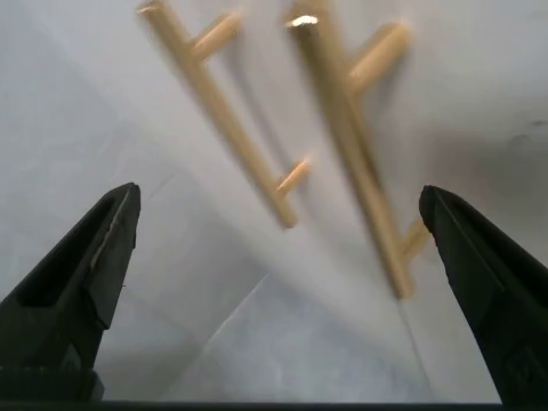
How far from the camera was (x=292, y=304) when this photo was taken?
82.6 centimetres

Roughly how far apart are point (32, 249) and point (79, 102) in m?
0.214

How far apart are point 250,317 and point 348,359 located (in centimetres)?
23.7

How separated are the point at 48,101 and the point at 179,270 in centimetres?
37.2

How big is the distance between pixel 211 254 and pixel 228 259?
0.163ft

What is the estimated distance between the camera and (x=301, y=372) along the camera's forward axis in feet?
2.396

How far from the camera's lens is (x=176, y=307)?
0.744 metres

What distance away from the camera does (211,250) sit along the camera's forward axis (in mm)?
717

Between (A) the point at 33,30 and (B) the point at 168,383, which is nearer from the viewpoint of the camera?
(A) the point at 33,30

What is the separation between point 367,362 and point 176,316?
37.8cm

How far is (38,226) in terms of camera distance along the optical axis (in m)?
0.492

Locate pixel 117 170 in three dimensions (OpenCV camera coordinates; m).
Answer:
(-0.223, -0.050, 0.524)

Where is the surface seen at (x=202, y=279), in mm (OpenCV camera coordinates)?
(-144, 148, 753)

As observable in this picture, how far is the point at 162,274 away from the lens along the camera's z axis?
0.684 m

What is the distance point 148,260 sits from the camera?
64.6cm

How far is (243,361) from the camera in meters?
0.790

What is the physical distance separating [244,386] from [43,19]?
2.298 ft

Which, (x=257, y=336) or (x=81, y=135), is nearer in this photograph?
(x=81, y=135)

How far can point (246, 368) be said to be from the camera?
77.9 centimetres

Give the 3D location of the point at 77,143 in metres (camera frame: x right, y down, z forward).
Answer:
(-0.257, -0.081, 0.477)
